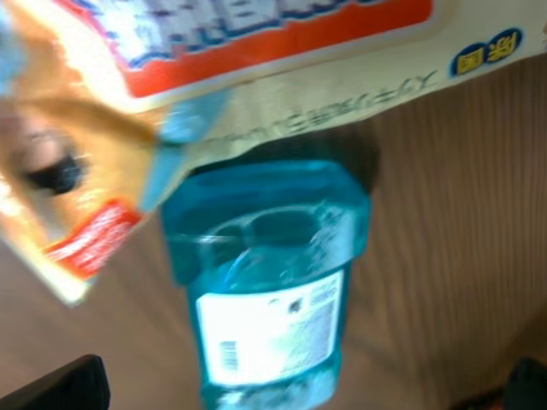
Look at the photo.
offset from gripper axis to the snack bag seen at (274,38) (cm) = 0.6 to the left, 7.0 up
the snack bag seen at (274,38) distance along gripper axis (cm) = 4.2
